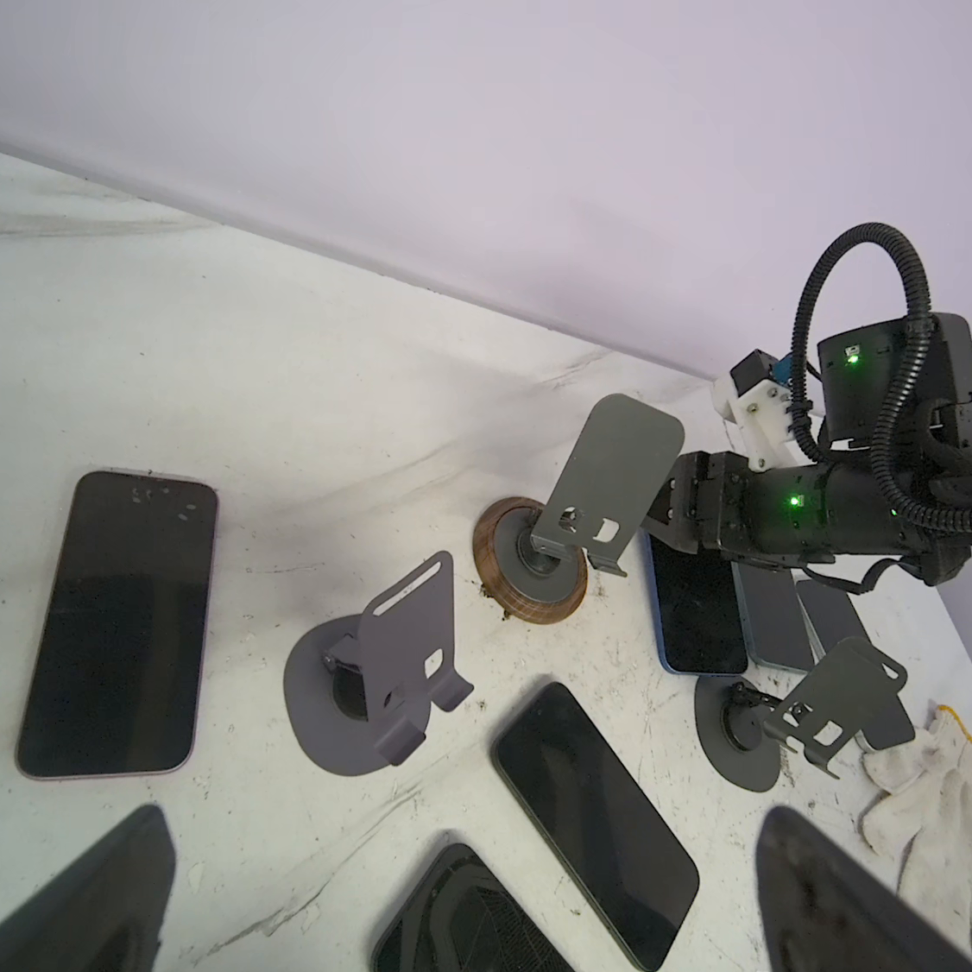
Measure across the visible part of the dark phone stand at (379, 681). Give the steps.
Actual size ≈ 10.2 cm
Opposite edges: (295, 733), (454, 636)
Size in the image = √((454 − 295)² + (733 − 636)²) = 186 px
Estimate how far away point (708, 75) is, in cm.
43.2
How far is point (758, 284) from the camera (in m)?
0.600
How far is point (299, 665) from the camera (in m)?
0.327
